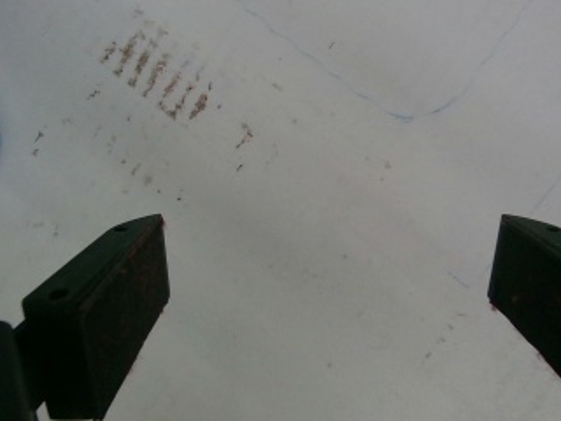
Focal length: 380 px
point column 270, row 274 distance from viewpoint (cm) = 22.8
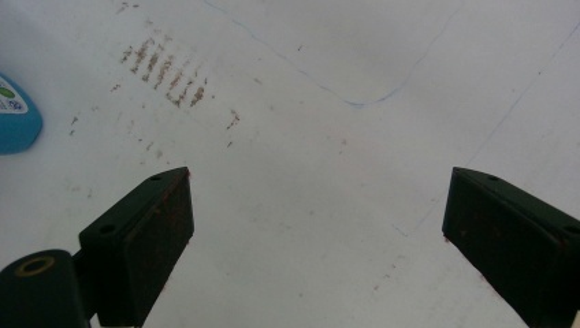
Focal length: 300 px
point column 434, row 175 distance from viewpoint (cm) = 21.4
